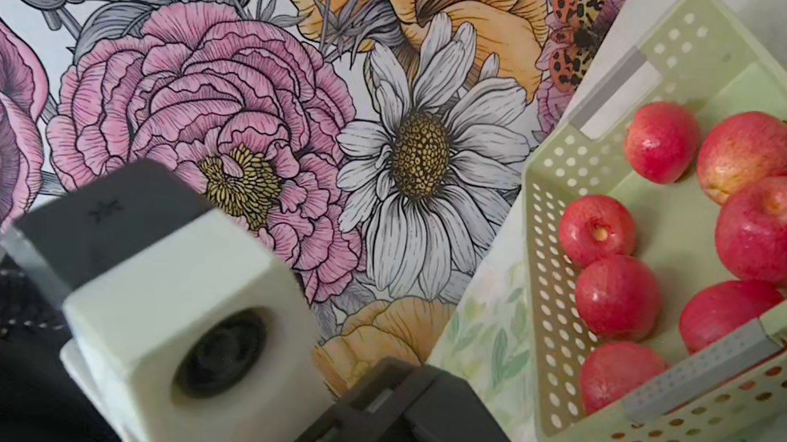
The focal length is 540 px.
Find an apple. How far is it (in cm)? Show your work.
Location: (778, 220)
Edges: (774, 177), (774, 284)
Size in pixels = 284 − 177 = 107 px
True size ≈ 5.5 cm
Depth = focal length × true size / size in pixels = 540 × 5.5 / 107 = 27.8 cm
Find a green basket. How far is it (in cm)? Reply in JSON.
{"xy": [698, 63], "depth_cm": 44.1}
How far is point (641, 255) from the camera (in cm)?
43.8
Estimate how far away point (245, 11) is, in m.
0.603
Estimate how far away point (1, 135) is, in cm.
54.7
